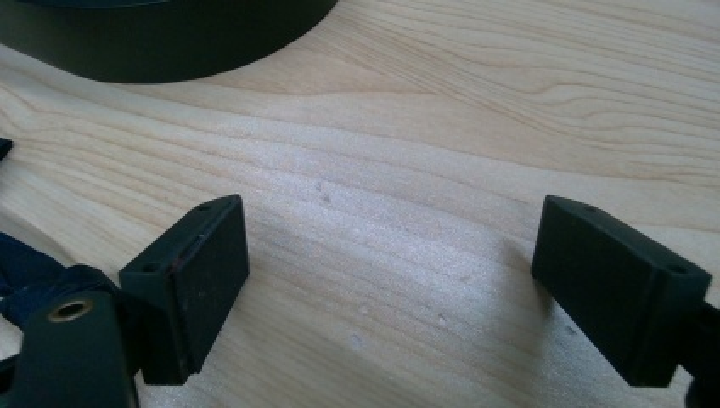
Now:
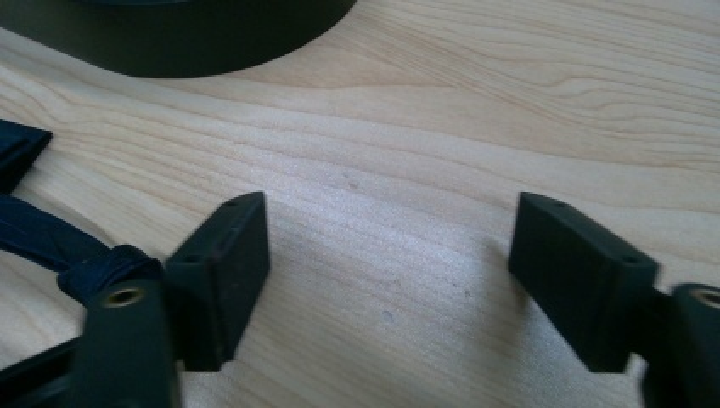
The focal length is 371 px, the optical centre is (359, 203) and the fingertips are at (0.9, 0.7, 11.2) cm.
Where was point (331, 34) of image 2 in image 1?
[309, 37]
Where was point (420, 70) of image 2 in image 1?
[400, 76]
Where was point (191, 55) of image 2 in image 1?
[159, 60]
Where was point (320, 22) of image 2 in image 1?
[299, 24]
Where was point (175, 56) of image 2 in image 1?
[143, 61]
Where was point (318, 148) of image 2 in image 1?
[291, 159]
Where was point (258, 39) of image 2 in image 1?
[231, 44]
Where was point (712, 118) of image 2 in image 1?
[703, 128]
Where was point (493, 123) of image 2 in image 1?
[475, 132]
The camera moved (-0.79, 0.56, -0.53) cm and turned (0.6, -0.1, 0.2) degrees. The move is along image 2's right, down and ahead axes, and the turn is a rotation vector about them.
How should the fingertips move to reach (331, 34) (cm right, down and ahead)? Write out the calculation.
Match in image 1: (309, 37)
Lens distortion: small
Without the rotation = (309, 37) rotated by (-0.6, 0.1, -0.2) degrees = (309, 42)
Disparity in x = 309 - 331 = -22 px
Pixels from centre = 309 - 359 = -50 px
Depth = (focal length * move right - pixels from centre * move ahead) / disparity = (371 * (-0.79) - (-50) * (-0.53)) / (-22) = (-293.09 - 26.5) / (-22) = -319.59 / (-22) = 14.5 cm
Right of the camera = (x - centre x) * depth / focal length = (331 - 359) * 14.5 / 371 = -1.1 cm
Down from the camera = (y - centre y) * depth / focal length = (34 - 203) * 14.5 / 371 = -6.6 cm
From the fingertips = (right, down, depth) - fingertips = (-1.1, -6.6, 14.5) - (0.9, 0.7, 11.2) = (-2.0, -7.3, 3.3) cm
If I closed now, would that point be between the fingertips? no
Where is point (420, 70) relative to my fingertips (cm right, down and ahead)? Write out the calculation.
Match in image 1: (400, 76)
Lens distortion: small
Without the rotation = (400, 76) rotated by (-0.6, 0.1, -0.2) degrees = (400, 80)
Disparity in x = 400 - 420 = -20 px
Pixels from centre = 400 - 359 = 41 px
Depth = (focal length * move right - pixels from centre * move ahead) / disparity = (371 * (-0.79) - 41 * (-0.53)) / (-20) = (-293.09 - (-21.73)) / (-20) = -271.36 / (-20) = 13.6 cm
Right of the camera = (x - centre x) * depth / focal length = (420 - 359) * 13.6 / 371 = 2.2 cm
Down from the camera = (y - centre y) * depth / focal length = (70 - 203) * 13.6 / 371 = -4.9 cm
From the fingertips = (right, down, depth) - fingertips = (2.2, -4.9, 13.6) - (0.9, 0.7, 11.2) = (1.3, -5.6, 2.4) cm
If I closed now, would that point be between the fingertips? no
